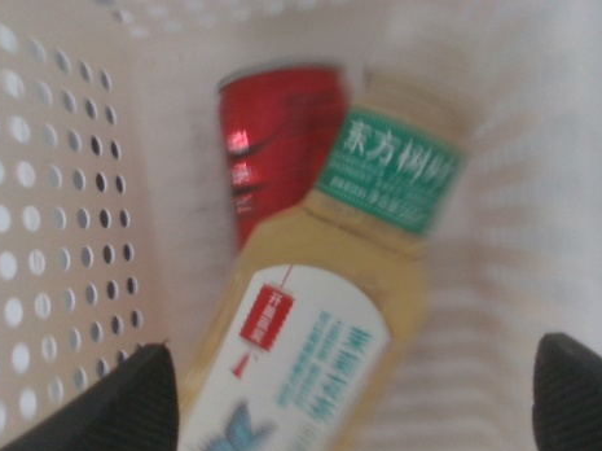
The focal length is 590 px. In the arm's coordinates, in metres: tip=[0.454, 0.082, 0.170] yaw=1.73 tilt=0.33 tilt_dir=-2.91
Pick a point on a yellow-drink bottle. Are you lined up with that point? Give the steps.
Yellow-drink bottle: at (323, 323)
Where the gripper would land: (353, 324)
Gap right in the picture ≈ -0.010 m
Gap up in the picture ≈ 0.001 m
Picture right, in the arm's axes = (cos(yaw), sin(yaw)) = (cos(1.73), sin(1.73)) = (-0.159, 0.987)
Picture up, in the arm's axes = (-sin(yaw), cos(yaw)) = (-0.987, -0.159)
Move = gap right * picture right + gap up * picture up = -0.010 * (-0.159, 0.987) + 0.001 * (-0.987, -0.159) = (0.001, -0.010) m
New position = tip + move = (0.454, 0.082) + (0.001, -0.010) = (0.455, 0.072) m
Length of the move = sqrt(0.001^2 + (-0.010)^2) = 0.010 m
Lined up (within 0.02 m)? 0.010 < 0.02, so yes
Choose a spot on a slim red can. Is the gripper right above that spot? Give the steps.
Slim red can: at (269, 143)
Where the gripper would land: (353, 324)
Gap right in the picture ≈ -0.031 m
Gap up in the picture ≈ 0.065 m
Picture right, in the arm's axes = (cos(yaw), sin(yaw)) = (cos(1.73), sin(1.73)) = (-0.159, 0.987)
Picture up, in the arm's axes = (-sin(yaw), cos(yaw)) = (-0.987, -0.159)
Move = gap right * picture right + gap up * picture up = -0.031 * (-0.159, 0.987) + 0.065 * (-0.987, -0.159) = (-0.059, -0.041) m
New position = tip + move = (0.454, 0.082) + (-0.059, -0.041) = (0.395, 0.041) m
Length of the move = sqrt((-0.059)^2 + (-0.041)^2) = 0.072 m
Lined up (within 0.02 m)? 0.072 >= 0.02, so no
